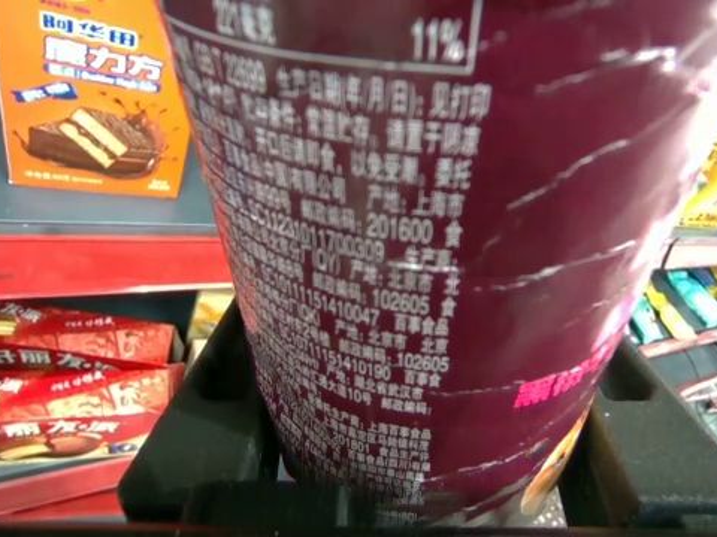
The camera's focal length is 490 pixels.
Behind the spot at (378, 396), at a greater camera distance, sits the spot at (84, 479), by 19.5 inches.
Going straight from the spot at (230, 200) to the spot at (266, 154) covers 0.4 inches.
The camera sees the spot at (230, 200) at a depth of 2.2 inches.
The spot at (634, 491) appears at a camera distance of 2.6 inches.
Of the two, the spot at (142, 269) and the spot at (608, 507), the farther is the spot at (142, 269).
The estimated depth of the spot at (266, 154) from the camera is 1.9 inches.
